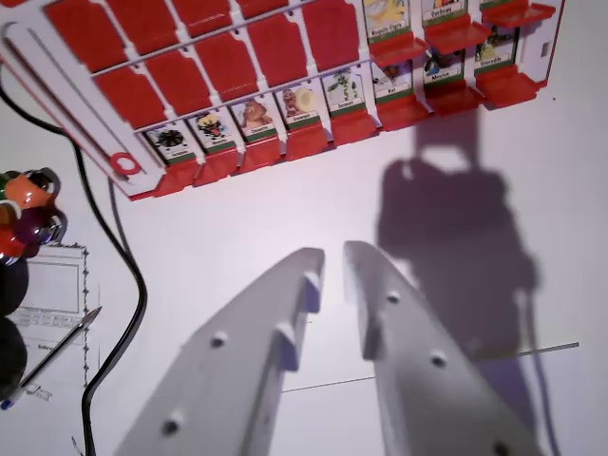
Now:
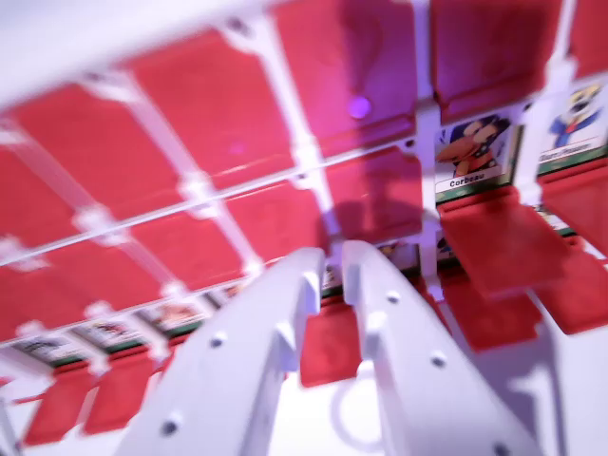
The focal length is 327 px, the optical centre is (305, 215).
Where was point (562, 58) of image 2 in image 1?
out of view
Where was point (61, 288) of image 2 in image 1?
[197, 76]
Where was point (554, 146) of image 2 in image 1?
out of view
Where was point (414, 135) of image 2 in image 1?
out of view
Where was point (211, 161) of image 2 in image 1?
out of view
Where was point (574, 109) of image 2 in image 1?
out of view
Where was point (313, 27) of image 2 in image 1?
out of view
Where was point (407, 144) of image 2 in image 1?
out of view
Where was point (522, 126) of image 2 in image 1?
out of view
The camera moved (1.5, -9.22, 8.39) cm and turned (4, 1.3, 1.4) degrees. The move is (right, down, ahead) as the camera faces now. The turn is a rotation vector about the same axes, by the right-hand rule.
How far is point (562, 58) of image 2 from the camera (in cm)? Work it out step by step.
Match in image 1: out of view, so can't triangulate
Depth ≈ 7.6 cm
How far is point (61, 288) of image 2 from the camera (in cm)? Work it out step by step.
Match in image 1: (197, 76)
Lens distortion: small
Without the rotation = (197, 76) rotated by (-4, -1.3, -1.4) degrees = (189, 104)
Disparity in y = 104 - 288 = -184 px
Pixels from centre = 104 - 215 = -111 px
Depth = (focal length × move down - pixels from centre × move ahead) / disparity = (327 × (-9.22) - (-111) × 8.39) / (-184) = (-3014.94 - (-931.29)) / (-184) = -2083.65 / (-184) = 11.3 cm
